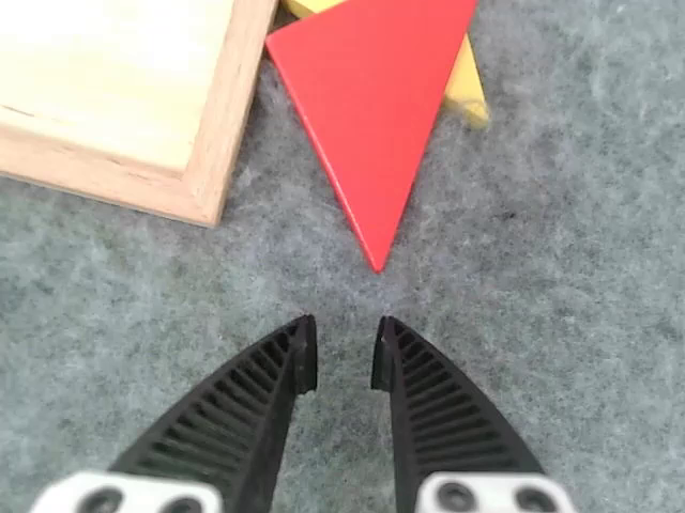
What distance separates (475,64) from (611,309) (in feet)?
0.286

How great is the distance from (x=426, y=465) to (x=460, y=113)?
104 millimetres

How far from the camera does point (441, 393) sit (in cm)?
9.9

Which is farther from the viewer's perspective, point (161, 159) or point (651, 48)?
point (651, 48)

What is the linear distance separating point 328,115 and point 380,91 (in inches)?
0.65

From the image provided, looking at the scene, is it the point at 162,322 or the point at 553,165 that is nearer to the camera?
the point at 162,322

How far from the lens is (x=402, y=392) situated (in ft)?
0.328

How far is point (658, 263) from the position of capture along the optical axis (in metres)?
0.156

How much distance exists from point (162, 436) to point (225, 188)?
0.068m

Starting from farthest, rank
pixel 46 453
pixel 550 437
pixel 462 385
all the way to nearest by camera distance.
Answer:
1. pixel 550 437
2. pixel 46 453
3. pixel 462 385

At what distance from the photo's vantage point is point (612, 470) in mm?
150

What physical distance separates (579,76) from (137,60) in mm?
133

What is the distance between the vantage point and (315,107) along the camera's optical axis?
129mm

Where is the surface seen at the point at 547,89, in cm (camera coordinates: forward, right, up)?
(15.3, 6.6, 5.0)

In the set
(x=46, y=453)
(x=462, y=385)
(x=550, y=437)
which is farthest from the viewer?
(x=550, y=437)

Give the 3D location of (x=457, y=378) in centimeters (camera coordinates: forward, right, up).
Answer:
(10.2, 2.5, -2.7)

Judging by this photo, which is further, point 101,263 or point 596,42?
point 596,42

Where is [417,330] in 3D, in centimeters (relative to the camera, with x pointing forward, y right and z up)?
(14.3, 2.4, -2.4)

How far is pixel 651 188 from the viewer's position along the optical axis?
15.7cm

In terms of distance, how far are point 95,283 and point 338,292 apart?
0.214ft

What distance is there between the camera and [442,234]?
0.145 m

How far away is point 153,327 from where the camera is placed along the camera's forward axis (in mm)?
131

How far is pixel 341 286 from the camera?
14.0cm
